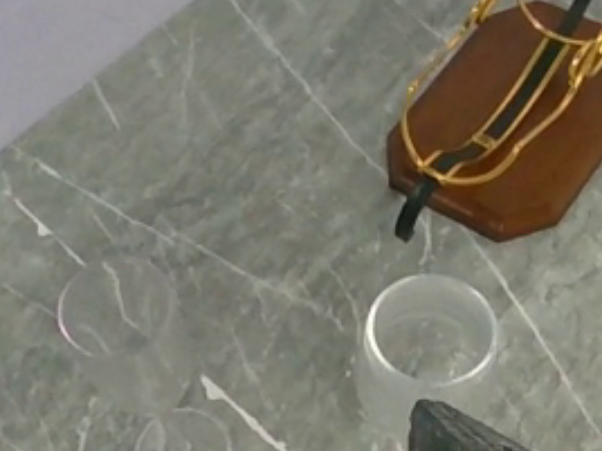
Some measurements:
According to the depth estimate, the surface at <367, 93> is 28.8 inches from the camera.
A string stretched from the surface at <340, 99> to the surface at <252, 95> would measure 2.8 inches.
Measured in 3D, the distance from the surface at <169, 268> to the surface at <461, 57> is 11.3 inches.
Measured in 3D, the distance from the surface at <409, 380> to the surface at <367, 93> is 14.7 inches.
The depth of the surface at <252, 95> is 28.9 inches.
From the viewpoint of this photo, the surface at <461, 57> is 28.8 inches away.
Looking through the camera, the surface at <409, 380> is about 15.7 inches away.
